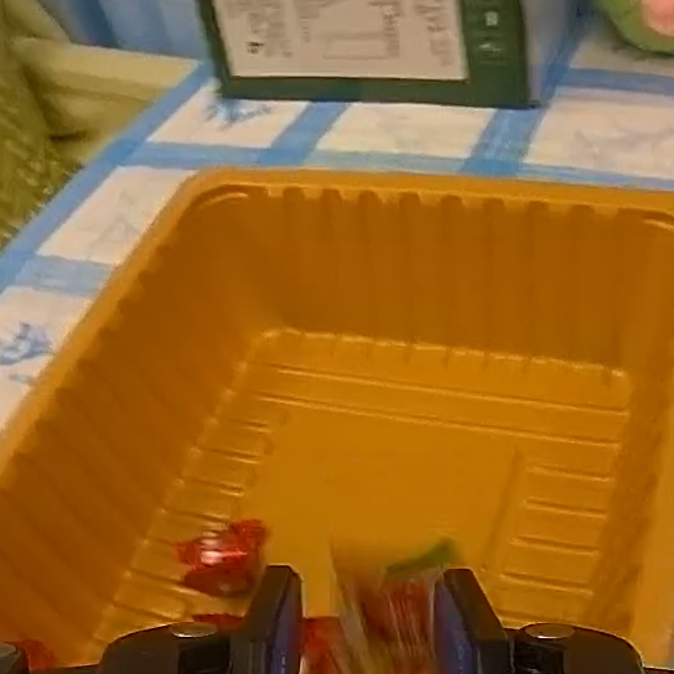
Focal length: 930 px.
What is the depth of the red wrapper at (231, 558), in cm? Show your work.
Physical size ≈ 2.6 cm
Edge pixels: (184, 569), (262, 552)
Size in the image = √((262 − 184)² + (569 − 552)²) = 80 px
Distance from the camera = focal length × physical size ÷ size in the image = 930 × 2.6 ÷ 80 = 30.2 cm
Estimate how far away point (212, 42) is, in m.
0.541
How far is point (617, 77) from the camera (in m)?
0.503
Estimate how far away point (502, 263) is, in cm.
34.2
